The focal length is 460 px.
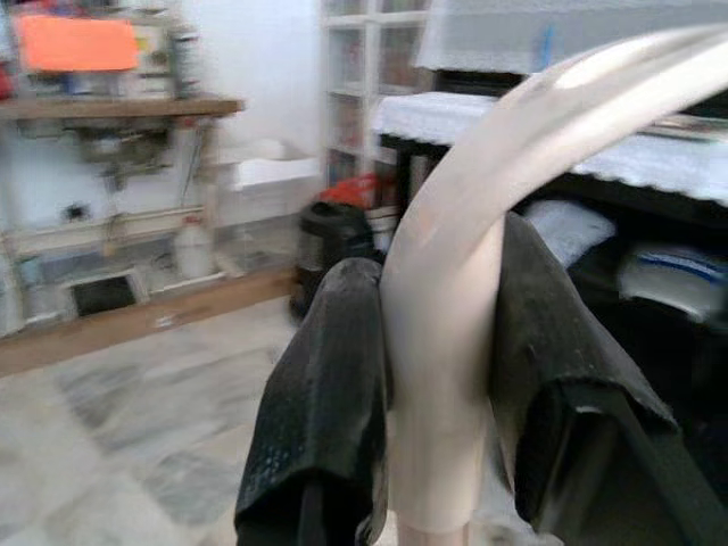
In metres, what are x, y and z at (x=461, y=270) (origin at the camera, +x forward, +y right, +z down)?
(0.067, 0.014, 0.000)

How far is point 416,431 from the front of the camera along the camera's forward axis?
84mm

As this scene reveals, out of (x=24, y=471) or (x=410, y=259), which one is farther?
(x=24, y=471)

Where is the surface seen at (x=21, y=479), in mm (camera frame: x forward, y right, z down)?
(994, -753, 462)

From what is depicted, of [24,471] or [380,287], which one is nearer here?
[380,287]

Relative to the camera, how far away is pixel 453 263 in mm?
66

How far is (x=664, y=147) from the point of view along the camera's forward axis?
0.90 metres

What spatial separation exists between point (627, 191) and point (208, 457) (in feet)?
3.64

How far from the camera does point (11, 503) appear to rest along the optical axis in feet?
3.11

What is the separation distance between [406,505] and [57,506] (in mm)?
1155

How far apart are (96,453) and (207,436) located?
9.76 inches

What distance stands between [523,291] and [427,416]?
0.03m

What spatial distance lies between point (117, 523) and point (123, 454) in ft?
0.59

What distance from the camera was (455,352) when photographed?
74 millimetres

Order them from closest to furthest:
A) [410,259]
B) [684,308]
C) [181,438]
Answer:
[410,259] < [684,308] < [181,438]

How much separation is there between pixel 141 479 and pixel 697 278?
1.24 meters

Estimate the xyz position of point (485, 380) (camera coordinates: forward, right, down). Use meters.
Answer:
(0.078, 0.020, 0.019)

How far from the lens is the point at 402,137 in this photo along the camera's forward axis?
1436 millimetres

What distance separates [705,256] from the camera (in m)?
0.94

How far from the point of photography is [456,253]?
2.56 inches

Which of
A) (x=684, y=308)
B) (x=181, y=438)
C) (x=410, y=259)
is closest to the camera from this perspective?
(x=410, y=259)

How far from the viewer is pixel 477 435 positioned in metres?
0.09
